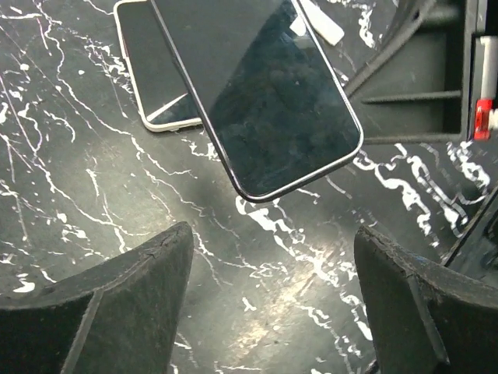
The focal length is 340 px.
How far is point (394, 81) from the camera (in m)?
0.18
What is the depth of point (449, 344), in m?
0.07
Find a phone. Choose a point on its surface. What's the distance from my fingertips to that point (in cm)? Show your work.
Where the fingertips would meet: pixel (272, 230), depth ≈ 14.9 cm
Phone: pixel (282, 126), depth ≈ 17.4 cm
Ahead = object depth - fingertip depth = 17.4 - 14.9 = 2.5 cm
Right of the fingertips ≈ 0.5 cm
Down from the fingertips ≈ -5.0 cm
Total distance = sqrt(ahead^2 + right^2 + down^2) = sqrt(2.5^2 + 0.5^2 + (-5.0)^2) = 5.6 cm
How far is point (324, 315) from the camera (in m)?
0.33
